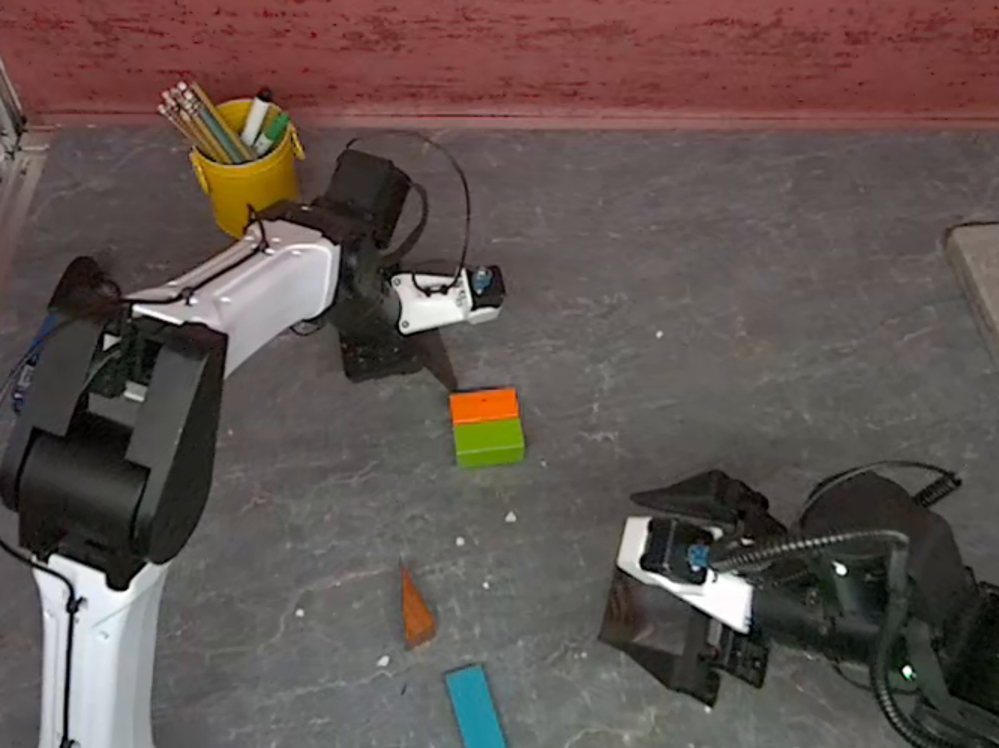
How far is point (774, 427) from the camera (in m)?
1.001
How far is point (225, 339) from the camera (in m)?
0.574
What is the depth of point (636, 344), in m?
1.056
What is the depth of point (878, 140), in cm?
122.8
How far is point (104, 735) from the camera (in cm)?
61.3
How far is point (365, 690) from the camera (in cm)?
84.8
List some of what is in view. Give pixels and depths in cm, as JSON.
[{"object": "orange brown triangle block", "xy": [420, 621], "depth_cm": 85.3}, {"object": "green rectangular block", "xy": [476, 447], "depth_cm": 94.3}, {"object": "orange rectangular block", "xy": [479, 403], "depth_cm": 97.7}, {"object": "teal long block", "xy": [473, 696], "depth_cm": 83.4}]
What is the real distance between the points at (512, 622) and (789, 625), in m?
0.303
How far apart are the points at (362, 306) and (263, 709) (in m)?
0.320
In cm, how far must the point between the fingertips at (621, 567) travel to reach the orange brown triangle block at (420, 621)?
19.9
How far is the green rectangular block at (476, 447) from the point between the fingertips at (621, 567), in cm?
23.0
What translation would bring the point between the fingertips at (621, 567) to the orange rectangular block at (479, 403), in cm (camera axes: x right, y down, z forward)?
-9.7, -7.2, 23.8
